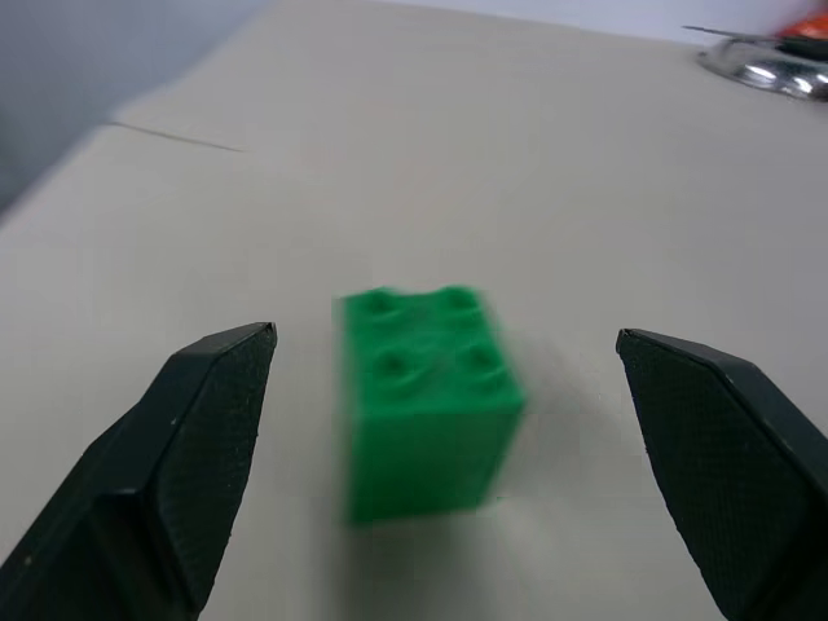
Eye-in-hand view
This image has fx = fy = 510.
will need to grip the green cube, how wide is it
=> 3.4 cm
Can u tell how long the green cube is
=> 5.2 cm
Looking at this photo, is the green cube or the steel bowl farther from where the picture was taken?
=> the steel bowl
